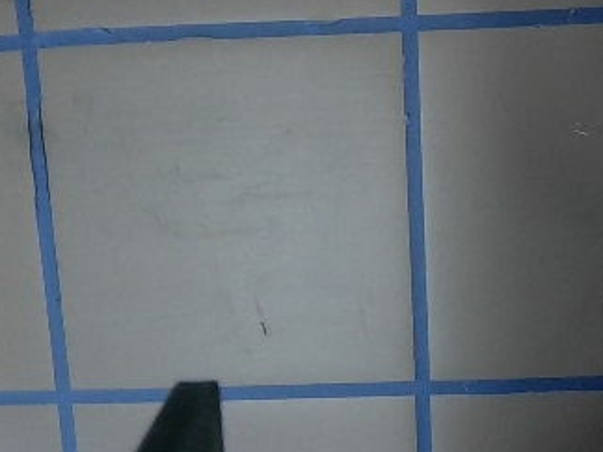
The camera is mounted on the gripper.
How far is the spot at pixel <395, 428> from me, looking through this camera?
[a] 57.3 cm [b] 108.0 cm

[a]

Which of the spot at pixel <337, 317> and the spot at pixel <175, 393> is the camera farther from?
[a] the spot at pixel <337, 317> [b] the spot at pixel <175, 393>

[a]

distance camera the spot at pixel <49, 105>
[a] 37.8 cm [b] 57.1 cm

[b]

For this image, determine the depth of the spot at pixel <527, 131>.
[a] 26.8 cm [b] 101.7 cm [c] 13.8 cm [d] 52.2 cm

[d]

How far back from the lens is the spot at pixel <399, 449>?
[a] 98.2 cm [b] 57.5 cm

[b]

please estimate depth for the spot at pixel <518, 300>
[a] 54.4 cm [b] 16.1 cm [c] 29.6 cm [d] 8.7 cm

[a]

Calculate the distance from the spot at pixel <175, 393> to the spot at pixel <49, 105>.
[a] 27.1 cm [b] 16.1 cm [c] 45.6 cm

[c]

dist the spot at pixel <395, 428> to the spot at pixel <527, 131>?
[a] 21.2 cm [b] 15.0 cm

[a]

